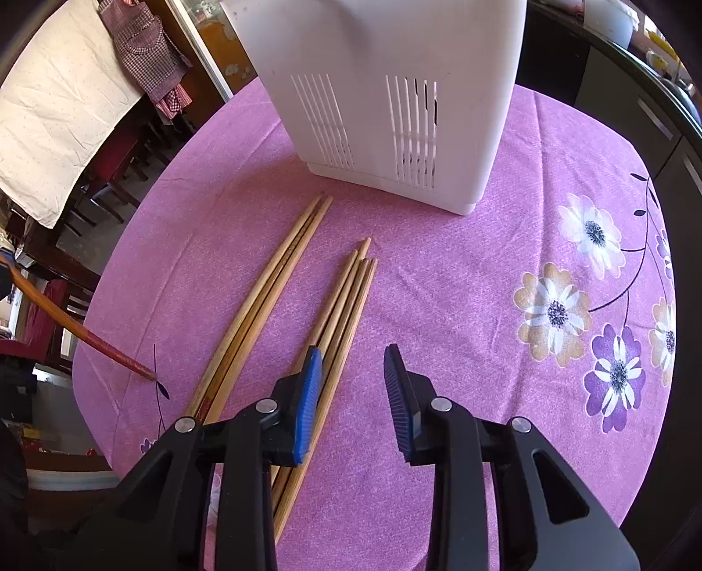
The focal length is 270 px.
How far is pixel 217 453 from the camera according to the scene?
6.3cm

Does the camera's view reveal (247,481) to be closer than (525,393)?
Yes

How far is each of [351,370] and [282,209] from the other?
0.421 feet

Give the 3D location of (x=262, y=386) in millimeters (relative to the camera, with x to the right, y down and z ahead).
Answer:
(-52, 59, 151)

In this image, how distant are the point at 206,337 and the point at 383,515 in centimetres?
16.3

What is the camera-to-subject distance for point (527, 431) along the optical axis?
60 millimetres

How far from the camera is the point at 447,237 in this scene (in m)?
0.16

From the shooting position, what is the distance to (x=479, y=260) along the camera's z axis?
0.15 m

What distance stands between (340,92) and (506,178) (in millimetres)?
138

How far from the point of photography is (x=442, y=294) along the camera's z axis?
149 millimetres

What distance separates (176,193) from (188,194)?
0.086 feet

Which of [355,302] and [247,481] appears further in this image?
[355,302]

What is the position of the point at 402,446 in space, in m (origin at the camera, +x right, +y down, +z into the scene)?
(0.017, 0.049, 0.074)

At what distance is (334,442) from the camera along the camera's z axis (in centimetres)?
13.2

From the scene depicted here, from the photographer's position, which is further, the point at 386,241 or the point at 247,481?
the point at 386,241

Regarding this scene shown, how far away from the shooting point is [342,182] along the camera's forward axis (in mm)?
193

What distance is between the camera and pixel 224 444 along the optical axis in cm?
6.4

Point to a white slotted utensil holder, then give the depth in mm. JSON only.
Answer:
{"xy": [395, 88], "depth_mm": 94}
